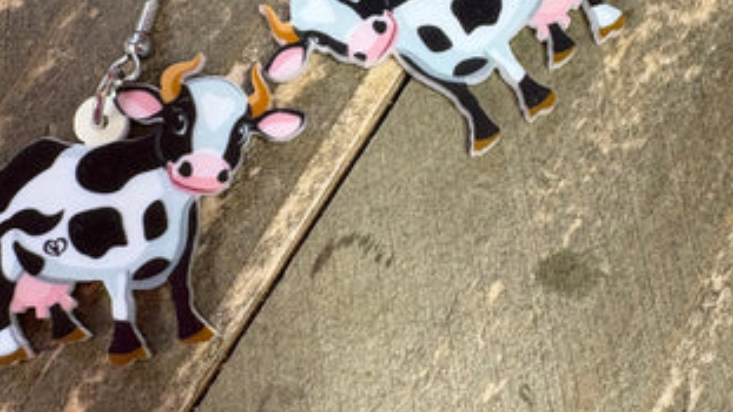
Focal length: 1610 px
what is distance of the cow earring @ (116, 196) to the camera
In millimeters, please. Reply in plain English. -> I'd say 194 mm.
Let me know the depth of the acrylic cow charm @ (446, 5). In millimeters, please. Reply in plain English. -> It's 203 mm away.
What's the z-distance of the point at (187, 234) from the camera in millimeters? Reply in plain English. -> Roughly 191 mm.
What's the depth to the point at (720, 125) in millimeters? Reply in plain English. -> It's about 196 mm away.
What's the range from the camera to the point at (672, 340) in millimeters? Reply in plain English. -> Depth: 189 mm.
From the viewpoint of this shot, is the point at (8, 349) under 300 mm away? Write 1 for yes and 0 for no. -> 1
